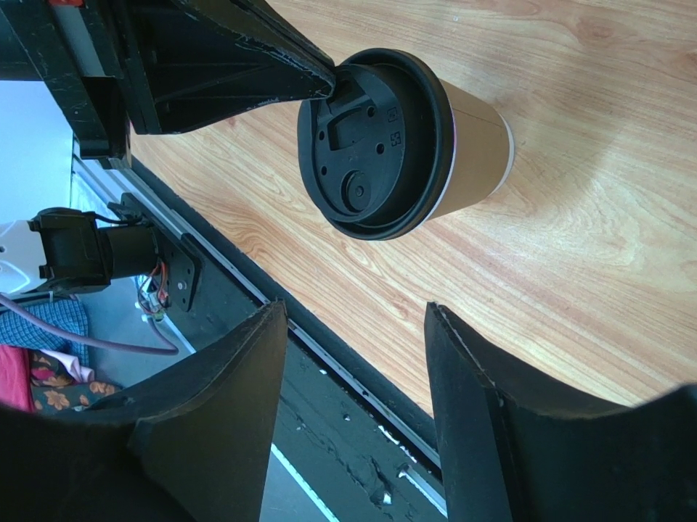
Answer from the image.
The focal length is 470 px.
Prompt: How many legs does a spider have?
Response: Eight legs

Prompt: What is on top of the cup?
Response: A black lid is on top of the cup.

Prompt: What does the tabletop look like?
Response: It is a light brown surface with a wood grain pattern.

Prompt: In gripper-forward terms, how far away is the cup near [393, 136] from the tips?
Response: Approx. 8.5 cm.

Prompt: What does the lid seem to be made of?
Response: Black plastic

